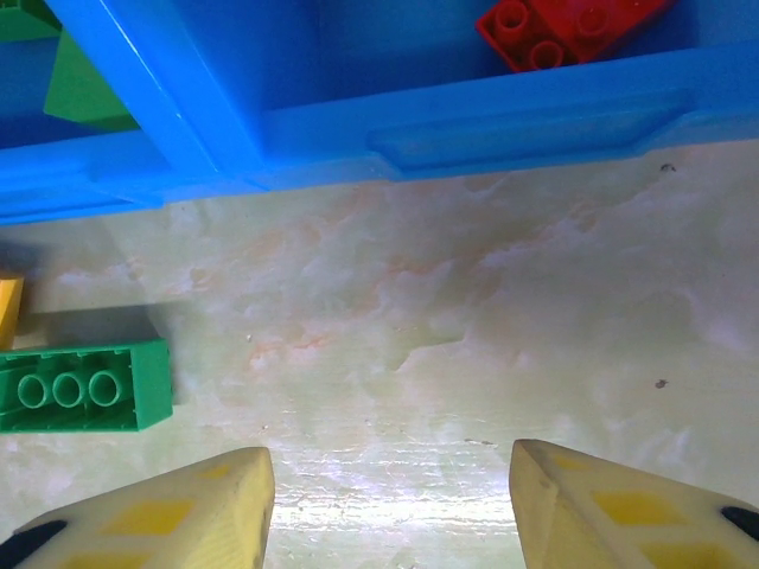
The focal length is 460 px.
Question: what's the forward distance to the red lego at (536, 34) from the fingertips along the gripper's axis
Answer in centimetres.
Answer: 8.9 centimetres along the approach axis.

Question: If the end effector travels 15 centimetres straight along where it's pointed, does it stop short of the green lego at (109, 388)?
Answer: nope

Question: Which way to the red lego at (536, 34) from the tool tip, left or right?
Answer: Easy: right.

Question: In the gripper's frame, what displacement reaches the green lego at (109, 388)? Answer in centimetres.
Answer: The gripper should go 10.6 centimetres left, 3.7 centimetres down and 7.3 centimetres forward.

